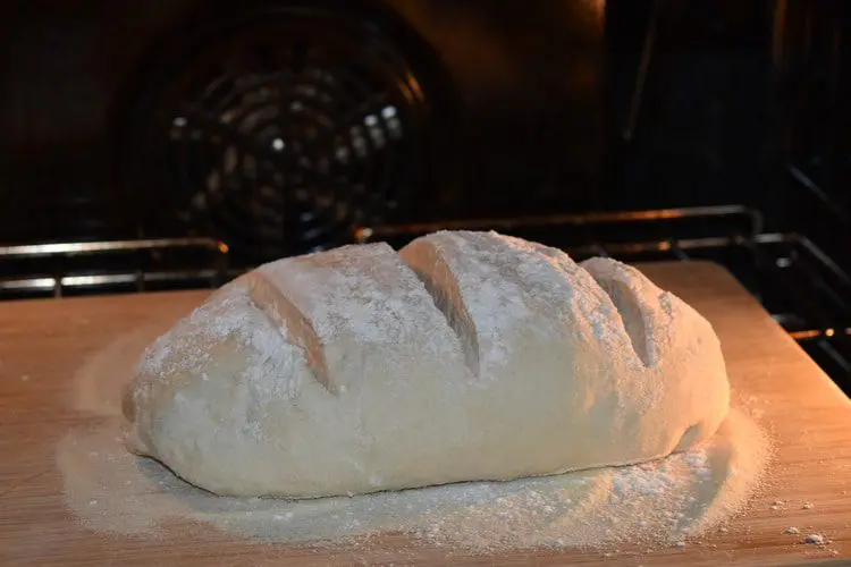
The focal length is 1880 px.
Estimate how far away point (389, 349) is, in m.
0.799
